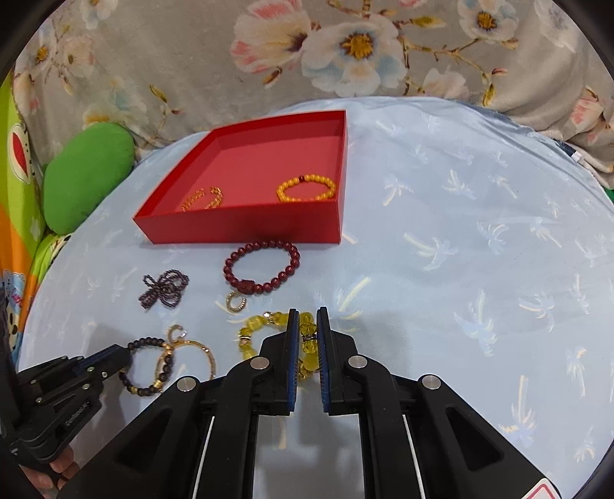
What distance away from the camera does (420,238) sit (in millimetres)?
201

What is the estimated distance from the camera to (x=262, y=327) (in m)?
0.17

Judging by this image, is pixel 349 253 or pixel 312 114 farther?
pixel 312 114

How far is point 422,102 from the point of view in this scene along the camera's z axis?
0.36 metres

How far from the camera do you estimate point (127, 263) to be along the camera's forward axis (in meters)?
0.25

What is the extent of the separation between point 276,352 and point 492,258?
0.677 feet

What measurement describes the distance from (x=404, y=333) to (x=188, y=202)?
30.7 centimetres

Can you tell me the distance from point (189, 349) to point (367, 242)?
0.589 feet

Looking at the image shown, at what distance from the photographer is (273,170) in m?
0.31

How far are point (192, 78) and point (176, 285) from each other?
491 mm

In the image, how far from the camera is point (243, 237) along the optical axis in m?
0.22

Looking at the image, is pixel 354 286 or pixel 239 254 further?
pixel 239 254

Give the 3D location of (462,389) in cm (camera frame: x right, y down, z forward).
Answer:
(10.2, 8.7, 11.5)

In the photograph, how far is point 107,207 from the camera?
0.37 metres

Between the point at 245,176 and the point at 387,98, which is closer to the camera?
the point at 245,176

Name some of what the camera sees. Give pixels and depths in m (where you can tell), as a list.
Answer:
- gold bracelet [207,198]
- orange bead bracelet [288,188]
- yellow bead bracelet [248,346]
- red box [238,228]: 0.214 m

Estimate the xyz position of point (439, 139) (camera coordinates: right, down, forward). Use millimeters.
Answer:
(215, -195, 311)

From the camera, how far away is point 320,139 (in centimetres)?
35.4
